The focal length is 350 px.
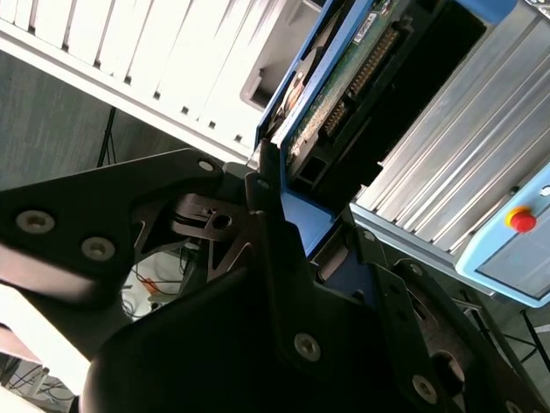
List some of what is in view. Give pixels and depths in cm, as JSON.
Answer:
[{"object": "disk", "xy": [343, 94], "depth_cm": 11.4}, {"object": "red button", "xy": [522, 220], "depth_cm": 47.4}]

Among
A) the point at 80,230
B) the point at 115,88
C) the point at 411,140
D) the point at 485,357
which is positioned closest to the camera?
the point at 80,230

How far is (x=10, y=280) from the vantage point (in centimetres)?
6.5

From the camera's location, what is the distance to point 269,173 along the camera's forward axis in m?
0.124

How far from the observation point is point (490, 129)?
469mm

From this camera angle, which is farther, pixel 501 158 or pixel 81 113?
pixel 81 113

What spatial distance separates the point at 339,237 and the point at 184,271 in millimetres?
1366

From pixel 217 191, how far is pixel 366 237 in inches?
2.25

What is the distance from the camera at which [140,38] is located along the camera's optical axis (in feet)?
1.349

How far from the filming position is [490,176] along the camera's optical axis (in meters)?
0.506

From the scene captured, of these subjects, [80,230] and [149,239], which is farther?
[149,239]

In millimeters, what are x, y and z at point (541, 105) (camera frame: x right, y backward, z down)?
(351, -453, -133)

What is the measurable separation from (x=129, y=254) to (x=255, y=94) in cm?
38.7

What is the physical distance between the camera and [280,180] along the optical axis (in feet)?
0.405

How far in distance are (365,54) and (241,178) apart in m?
0.056

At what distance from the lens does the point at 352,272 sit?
0.112m

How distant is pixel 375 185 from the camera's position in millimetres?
513

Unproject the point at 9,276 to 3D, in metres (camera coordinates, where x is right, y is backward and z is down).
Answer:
(-0.050, -0.065, 0.013)
